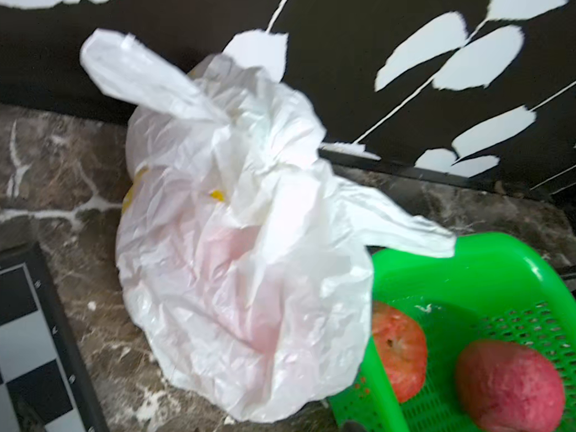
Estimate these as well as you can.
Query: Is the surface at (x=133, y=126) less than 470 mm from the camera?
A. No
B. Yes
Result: B
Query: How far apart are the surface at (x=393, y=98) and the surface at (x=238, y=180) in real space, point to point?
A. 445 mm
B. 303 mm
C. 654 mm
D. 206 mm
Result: B
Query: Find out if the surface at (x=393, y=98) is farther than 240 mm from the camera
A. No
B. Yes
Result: B
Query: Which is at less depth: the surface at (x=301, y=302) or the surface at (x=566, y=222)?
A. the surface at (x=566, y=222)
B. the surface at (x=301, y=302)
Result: B
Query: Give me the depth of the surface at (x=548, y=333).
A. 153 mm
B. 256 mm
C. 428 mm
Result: C
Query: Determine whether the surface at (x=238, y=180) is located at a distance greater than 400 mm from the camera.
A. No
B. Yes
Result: A
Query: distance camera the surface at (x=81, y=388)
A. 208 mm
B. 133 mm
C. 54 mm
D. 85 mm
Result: A
